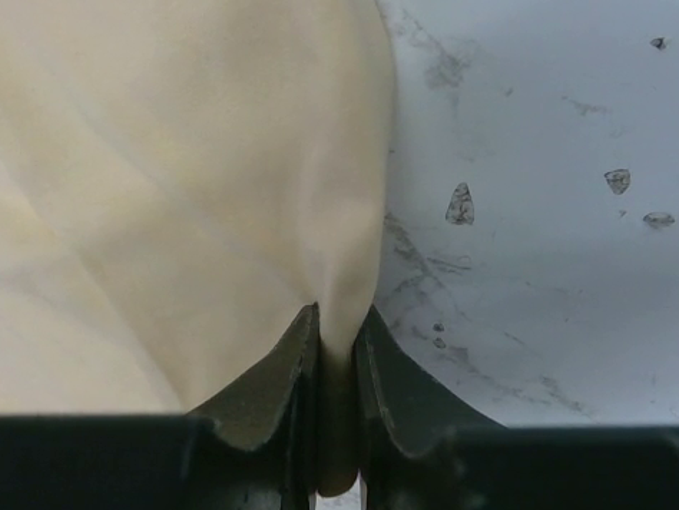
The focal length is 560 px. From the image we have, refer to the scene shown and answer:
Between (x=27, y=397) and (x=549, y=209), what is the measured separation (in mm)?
258

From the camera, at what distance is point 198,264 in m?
0.170

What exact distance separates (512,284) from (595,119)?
45 millimetres

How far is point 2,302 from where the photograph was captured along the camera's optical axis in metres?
0.230

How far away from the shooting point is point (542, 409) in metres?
0.155

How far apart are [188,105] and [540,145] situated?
0.276 ft

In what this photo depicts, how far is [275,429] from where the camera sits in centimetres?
6.9

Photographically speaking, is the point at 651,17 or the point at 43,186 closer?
the point at 651,17

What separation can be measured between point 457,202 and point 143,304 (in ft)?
0.374

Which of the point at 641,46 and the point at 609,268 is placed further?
the point at 609,268

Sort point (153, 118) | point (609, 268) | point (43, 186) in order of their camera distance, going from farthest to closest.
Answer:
point (43, 186), point (153, 118), point (609, 268)

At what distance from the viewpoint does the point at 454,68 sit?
0.114 meters

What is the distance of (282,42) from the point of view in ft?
0.400

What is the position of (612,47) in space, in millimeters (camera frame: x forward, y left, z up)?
(101, -50, 38)

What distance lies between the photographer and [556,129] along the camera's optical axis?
113 mm

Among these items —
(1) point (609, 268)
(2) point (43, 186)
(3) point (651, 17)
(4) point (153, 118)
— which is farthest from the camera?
(2) point (43, 186)

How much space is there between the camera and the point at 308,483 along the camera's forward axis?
103 millimetres

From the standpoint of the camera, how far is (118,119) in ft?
0.496

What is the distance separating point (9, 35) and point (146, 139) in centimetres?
4.7

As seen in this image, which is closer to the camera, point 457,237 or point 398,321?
point 457,237

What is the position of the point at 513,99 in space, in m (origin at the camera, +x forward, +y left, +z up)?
(0.113, -0.035, 0.032)

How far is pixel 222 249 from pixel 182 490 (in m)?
0.130

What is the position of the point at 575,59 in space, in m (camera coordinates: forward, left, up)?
(0.104, -0.045, 0.037)
